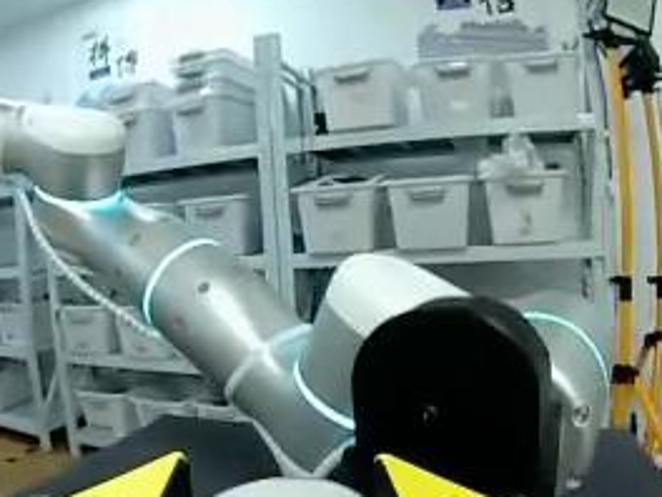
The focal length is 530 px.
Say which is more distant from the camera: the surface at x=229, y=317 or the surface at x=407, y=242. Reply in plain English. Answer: Of the two, the surface at x=229, y=317 and the surface at x=407, y=242, the farther is the surface at x=407, y=242.
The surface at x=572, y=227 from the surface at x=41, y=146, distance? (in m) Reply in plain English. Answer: The surface at x=41, y=146 lies at a distance from the surface at x=572, y=227 of about 1.73 m.
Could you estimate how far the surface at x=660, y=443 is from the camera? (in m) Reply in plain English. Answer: Seen from the camera, the surface at x=660, y=443 lies at a depth of 1.42 m.
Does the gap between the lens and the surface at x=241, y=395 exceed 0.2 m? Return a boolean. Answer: true
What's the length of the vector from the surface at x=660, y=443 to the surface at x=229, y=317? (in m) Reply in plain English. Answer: Taking depth into account, the surface at x=660, y=443 and the surface at x=229, y=317 are 1.66 m apart.
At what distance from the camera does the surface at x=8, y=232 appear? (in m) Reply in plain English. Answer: In this image, the depth of the surface at x=8, y=232 is roughly 2.53 m.
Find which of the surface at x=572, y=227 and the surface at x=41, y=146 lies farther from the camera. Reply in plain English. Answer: As for the surface at x=572, y=227 and the surface at x=41, y=146, the farther away is the surface at x=572, y=227.
